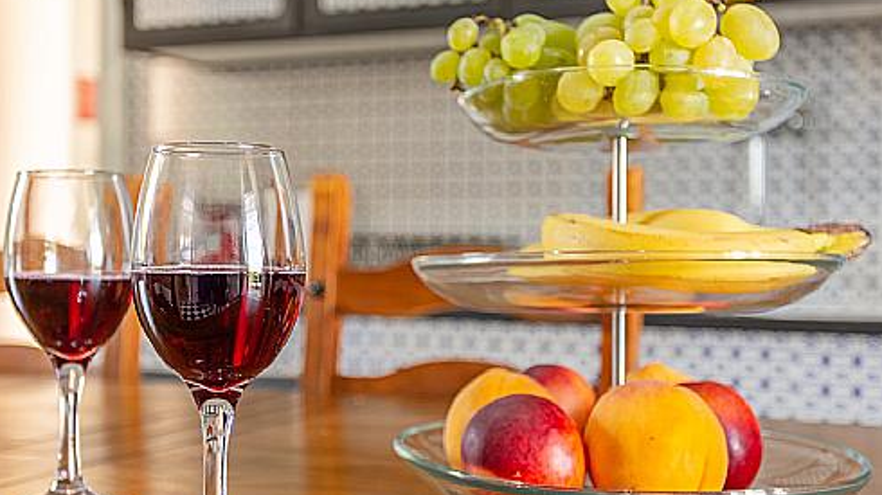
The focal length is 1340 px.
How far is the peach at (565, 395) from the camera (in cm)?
82.1
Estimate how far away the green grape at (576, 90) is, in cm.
88.2
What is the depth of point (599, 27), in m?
0.934
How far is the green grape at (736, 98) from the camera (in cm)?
89.5
